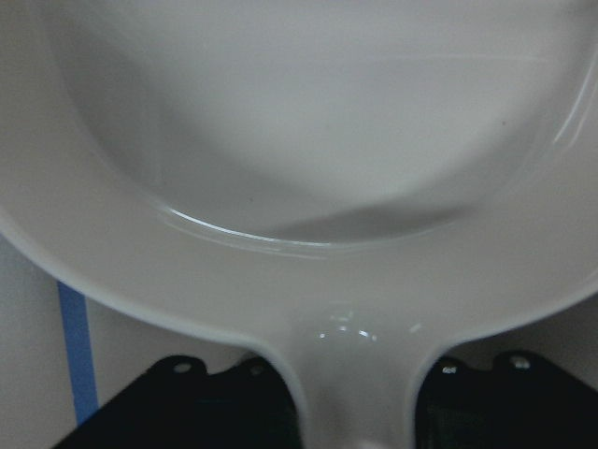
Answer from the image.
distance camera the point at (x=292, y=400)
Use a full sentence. The point at (x=292, y=400) appears at a camera distance of 9.8 cm.
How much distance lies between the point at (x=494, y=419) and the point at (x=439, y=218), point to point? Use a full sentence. Measured in 3D, the distance from the point at (x=494, y=419) to the point at (x=439, y=218) is 9.8 cm.
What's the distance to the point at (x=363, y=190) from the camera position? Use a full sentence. From the lens, the point at (x=363, y=190) is about 16.8 cm away.
